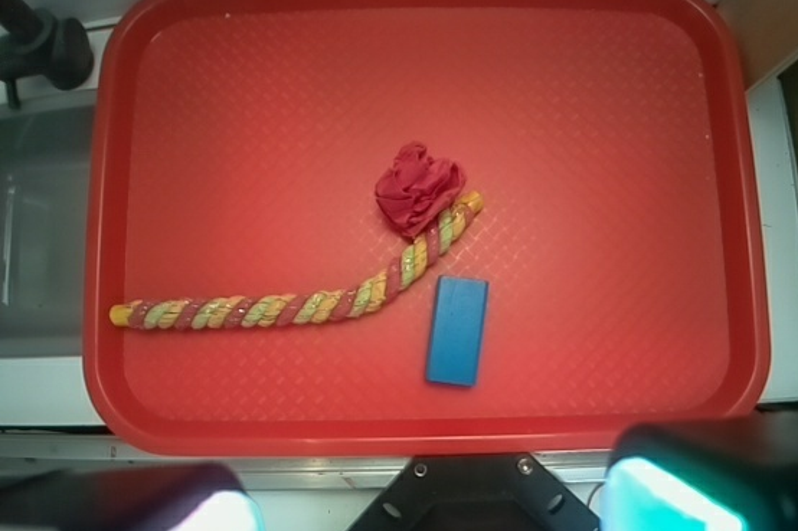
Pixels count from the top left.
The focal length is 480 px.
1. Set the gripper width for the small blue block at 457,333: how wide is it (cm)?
3.0 centimetres
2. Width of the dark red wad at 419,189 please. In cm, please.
4.5 centimetres
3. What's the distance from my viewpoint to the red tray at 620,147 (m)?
0.287 metres
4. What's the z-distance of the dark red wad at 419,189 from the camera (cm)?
25.5 centimetres
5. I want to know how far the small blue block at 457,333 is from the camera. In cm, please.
26.9 centimetres
